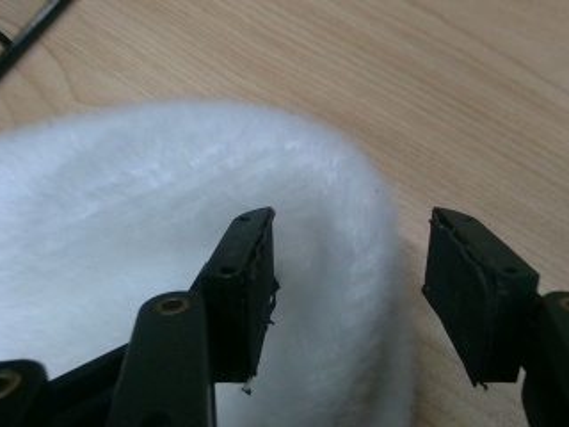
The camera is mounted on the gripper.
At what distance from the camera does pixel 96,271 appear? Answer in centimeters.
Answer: 13.8 cm or so.
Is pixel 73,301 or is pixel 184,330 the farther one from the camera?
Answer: Pixel 73,301 is further.
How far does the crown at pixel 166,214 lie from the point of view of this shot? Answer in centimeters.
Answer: Estimated at 14.0 cm.
